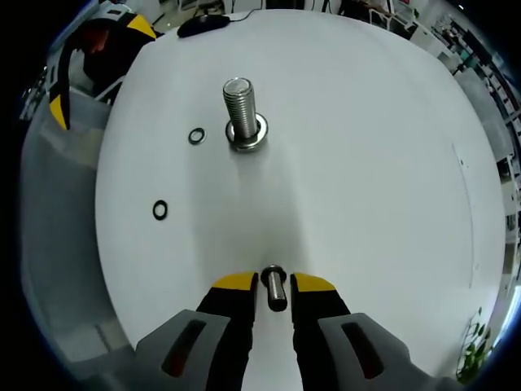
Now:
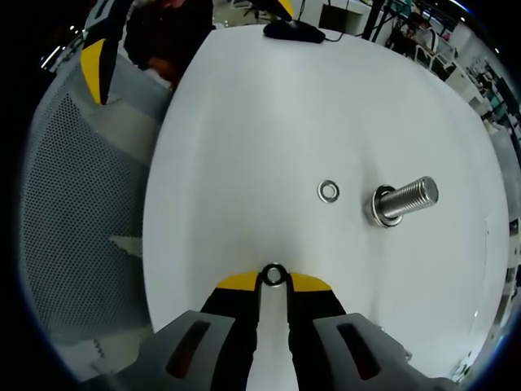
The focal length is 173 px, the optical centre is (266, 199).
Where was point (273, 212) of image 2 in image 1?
[158, 163]
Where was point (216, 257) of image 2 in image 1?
[128, 206]
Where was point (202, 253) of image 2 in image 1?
[122, 206]
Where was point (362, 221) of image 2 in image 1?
[229, 151]
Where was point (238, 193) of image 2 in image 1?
[139, 158]
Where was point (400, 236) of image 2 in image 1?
[283, 158]
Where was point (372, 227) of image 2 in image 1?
[241, 154]
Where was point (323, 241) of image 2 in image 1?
[192, 175]
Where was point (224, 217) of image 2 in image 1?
[132, 177]
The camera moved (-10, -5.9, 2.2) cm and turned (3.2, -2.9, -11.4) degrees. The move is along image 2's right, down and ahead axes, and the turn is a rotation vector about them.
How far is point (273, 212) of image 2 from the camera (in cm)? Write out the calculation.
In image 1: (158, 163)
Lens distortion: too large to triangulate
Estimated depth ≈ 13.6 cm
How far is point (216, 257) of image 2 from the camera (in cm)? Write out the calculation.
In image 1: (128, 206)
Lens distortion: too large to triangulate
Estimated depth ≈ 12.8 cm
